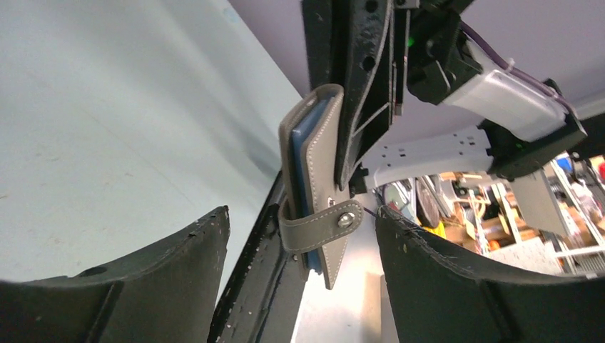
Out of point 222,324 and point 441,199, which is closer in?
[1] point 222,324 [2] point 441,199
1

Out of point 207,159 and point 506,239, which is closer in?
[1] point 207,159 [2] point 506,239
1

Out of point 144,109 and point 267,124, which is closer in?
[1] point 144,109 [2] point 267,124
1

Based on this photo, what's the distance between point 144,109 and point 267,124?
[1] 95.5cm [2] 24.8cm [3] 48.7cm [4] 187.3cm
2

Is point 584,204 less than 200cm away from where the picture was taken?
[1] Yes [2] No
2

